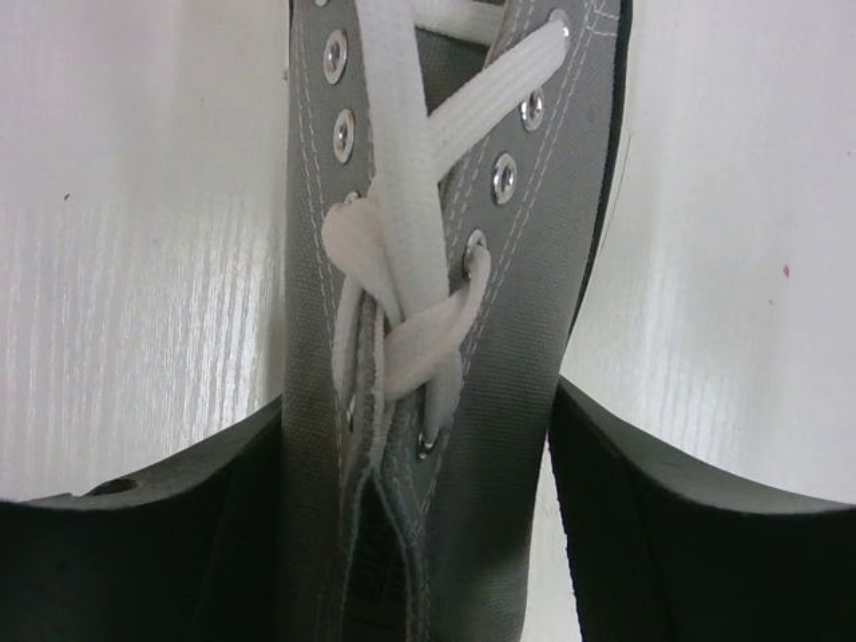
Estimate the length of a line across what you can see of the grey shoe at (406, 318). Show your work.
Actual size: about 6.2 cm
Opposite edges: (287, 316), (571, 322)
Size in the image = sqrt((571 - 287)^2 + (322 - 316)^2) = 284 px
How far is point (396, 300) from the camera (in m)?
0.087
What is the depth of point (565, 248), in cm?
11.3
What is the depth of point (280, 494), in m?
0.105
